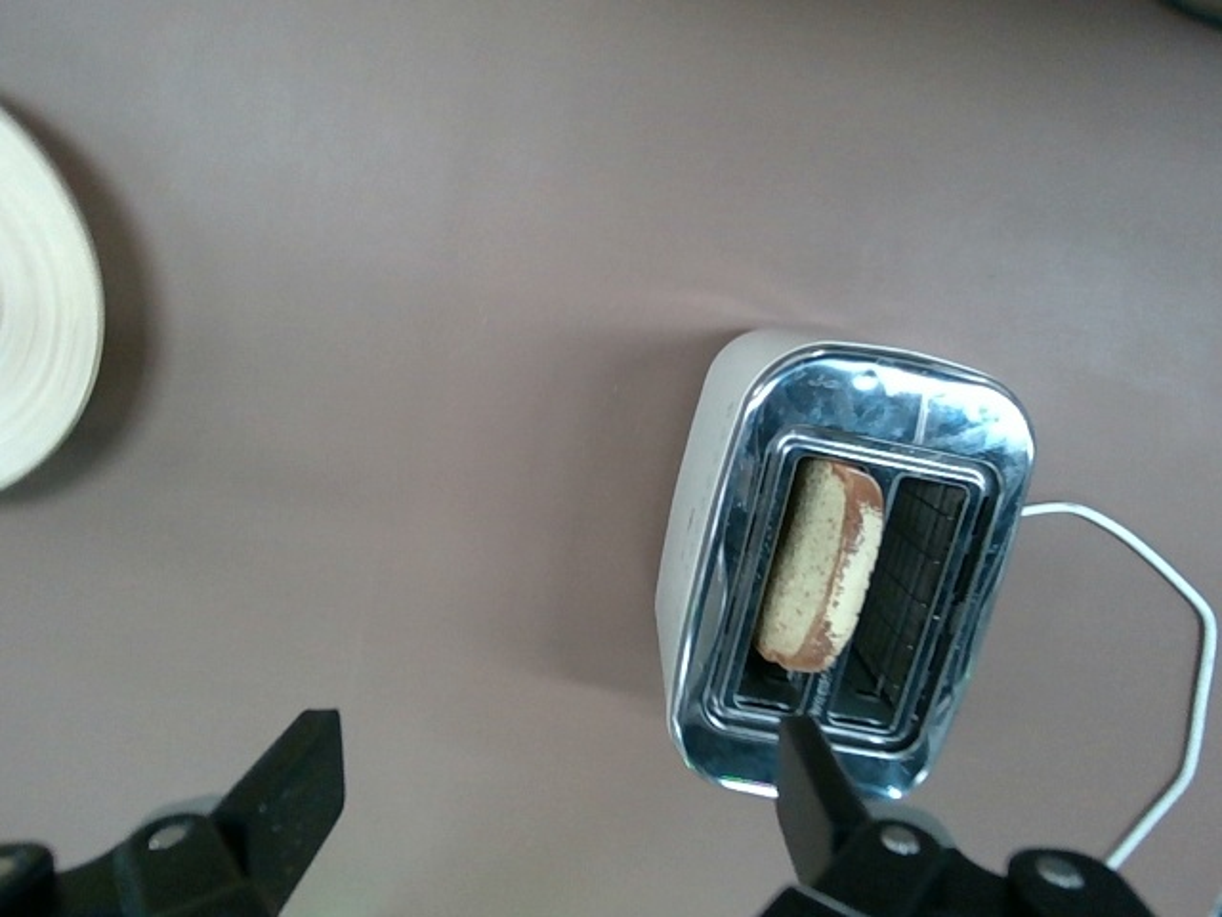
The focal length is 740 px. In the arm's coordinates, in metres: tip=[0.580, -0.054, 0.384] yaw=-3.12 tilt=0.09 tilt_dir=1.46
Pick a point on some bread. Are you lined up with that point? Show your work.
Bread: pixel (823, 564)
Where the gripper would land: (601, 438)
Offset right in the image ~ 0.107 m
Offset up in the image ~ -0.024 m
Image right, in the arm's axes = (cos(yaw), sin(yaw)) = (cos(-3.12), sin(-3.12)) = (-1.000, -0.022)
Image up, in the arm's axes = (-sin(yaw), cos(yaw)) = (0.022, -1.000)
Move = offset right * image right + offset up * image up = 0.107 * (-1.000, -0.022) + (-0.024) * (0.022, -1.000) = (-0.108, 0.022) m
New position = tip + move = (0.580, -0.054) + (-0.108, 0.022) = (0.472, -0.032) m
Length of the move = sqrt((-0.108)**2 + 0.022**2) = 0.110 m
Lined up (within 0.02 m)? 0.110 >= 0.02, so no
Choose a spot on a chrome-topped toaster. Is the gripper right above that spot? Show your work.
Chrome-topped toaster: pixel (707, 518)
Where the gripper would land: (601, 438)
Offset right in the image ~ 0.057 m
Offset up in the image ~ -0.012 m
Image right, in the arm's axes = (cos(yaw), sin(yaw)) = (cos(-3.12), sin(-3.12)) = (-1.000, -0.022)
Image up, in the arm's axes = (-sin(yaw), cos(yaw)) = (0.022, -1.000)
Move = offset right * image right + offset up * image up = 0.057 * (-1.000, -0.022) + (-0.012) * (0.022, -1.000) = (-0.057, 0.011) m
New position = tip + move = (0.580, -0.054) + (-0.057, 0.011) = (0.523, -0.043) m
Length of the move = sqrt((-0.057)**2 + 0.011**2) = 0.058 m
Lined up (within 0.02 m)? 0.058 >= 0.02, so no
